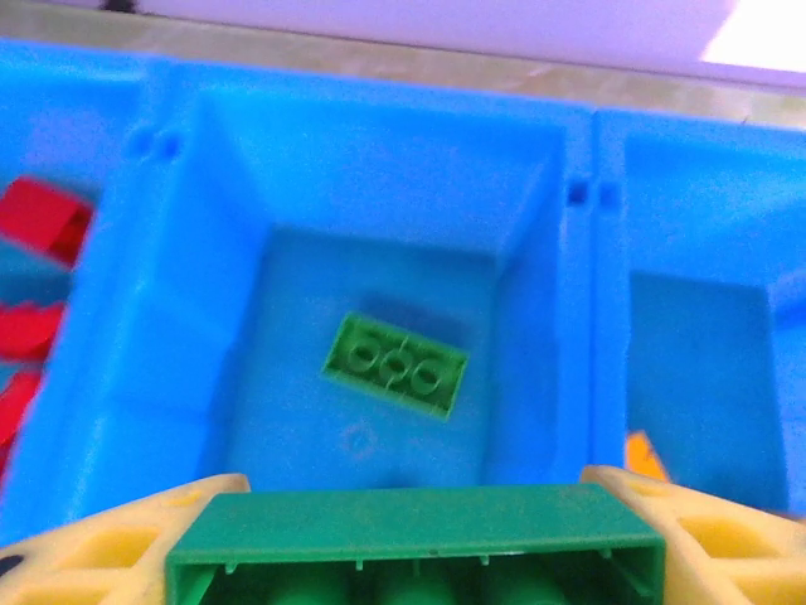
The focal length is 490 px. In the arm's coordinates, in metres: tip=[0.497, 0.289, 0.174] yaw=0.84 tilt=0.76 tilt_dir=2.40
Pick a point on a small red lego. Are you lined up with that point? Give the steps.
Small red lego: pixel (43, 217)
Spot straight below the gripper: (415, 495)
Error right in the image: about -0.184 m
Error up in the image: about 0.129 m
Image right, in the arm's axes = (cos(yaw), sin(yaw)) = (cos(0.84), sin(0.84)) = (0.667, 0.745)
Image up, in the arm's axes = (-sin(yaw), cos(yaw)) = (-0.745, 0.667)
Move = error right * image right + error up * image up = -0.184 * (0.667, 0.745) + 0.129 * (-0.745, 0.667) = (-0.219, -0.051) m
Goal = tip + move = (0.497, 0.289) + (-0.219, -0.051) = (0.278, 0.238) m
Distance to move = sqrt((-0.219)^2 + (-0.051)^2) = 0.225 m
Lined up (within 0.02 m)? 0.225 >= 0.02, so no
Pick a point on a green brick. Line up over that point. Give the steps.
Green brick: pixel (384, 359)
Spot straight below the gripper: (415, 495)
Error right in the image: about -0.013 m
Error up in the image: about 0.056 m
Image right, in the arm's axes = (cos(yaw), sin(yaw)) = (cos(0.84), sin(0.84)) = (0.667, 0.745)
Image up, in the arm's axes = (-sin(yaw), cos(yaw)) = (-0.745, 0.667)
Move = error right * image right + error up * image up = -0.013 * (0.667, 0.745) + 0.056 * (-0.745, 0.667) = (-0.050, 0.028) m
Goal = tip + move = (0.497, 0.289) + (-0.050, 0.028) = (0.447, 0.317) m
Distance to move = sqrt((-0.050)^2 + 0.028^2) = 0.057 m
Lined up before the move (within 0.02 m)? 0.057 >= 0.02, so no
